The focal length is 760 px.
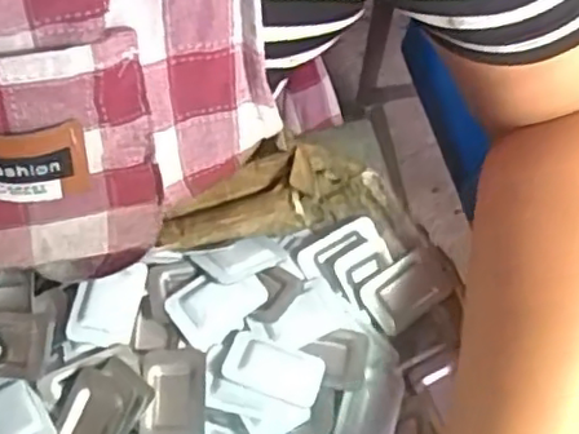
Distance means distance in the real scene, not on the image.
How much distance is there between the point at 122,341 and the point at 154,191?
0.233 ft

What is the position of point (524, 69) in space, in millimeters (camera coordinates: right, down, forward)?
(88, -55, 281)

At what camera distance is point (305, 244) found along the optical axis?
1.150 ft

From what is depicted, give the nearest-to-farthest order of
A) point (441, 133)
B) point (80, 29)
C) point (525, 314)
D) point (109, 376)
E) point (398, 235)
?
point (80, 29), point (525, 314), point (109, 376), point (398, 235), point (441, 133)

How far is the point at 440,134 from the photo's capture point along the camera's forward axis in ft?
2.097

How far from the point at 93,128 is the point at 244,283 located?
0.111m

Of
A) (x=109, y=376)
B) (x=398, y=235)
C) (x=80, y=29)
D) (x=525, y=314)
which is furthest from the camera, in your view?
(x=398, y=235)

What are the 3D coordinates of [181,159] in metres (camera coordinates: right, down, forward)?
(-0.041, -0.022, 0.289)

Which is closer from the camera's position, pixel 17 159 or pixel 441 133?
pixel 17 159

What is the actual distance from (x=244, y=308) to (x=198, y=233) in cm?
3.9

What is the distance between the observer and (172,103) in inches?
10.58

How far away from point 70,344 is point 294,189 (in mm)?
115

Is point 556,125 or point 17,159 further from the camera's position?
point 556,125

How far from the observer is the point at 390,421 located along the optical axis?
33.1 cm

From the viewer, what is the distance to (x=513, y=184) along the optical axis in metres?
0.301

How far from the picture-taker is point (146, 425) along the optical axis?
1.011ft

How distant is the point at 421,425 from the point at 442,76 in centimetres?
37.5

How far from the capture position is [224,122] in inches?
11.12

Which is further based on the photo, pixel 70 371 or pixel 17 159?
pixel 70 371

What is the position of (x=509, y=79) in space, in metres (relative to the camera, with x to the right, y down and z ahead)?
(0.085, -0.053, 0.288)

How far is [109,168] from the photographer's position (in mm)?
276

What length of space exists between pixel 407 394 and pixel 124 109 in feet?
0.584

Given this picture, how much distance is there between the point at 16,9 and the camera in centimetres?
21.8
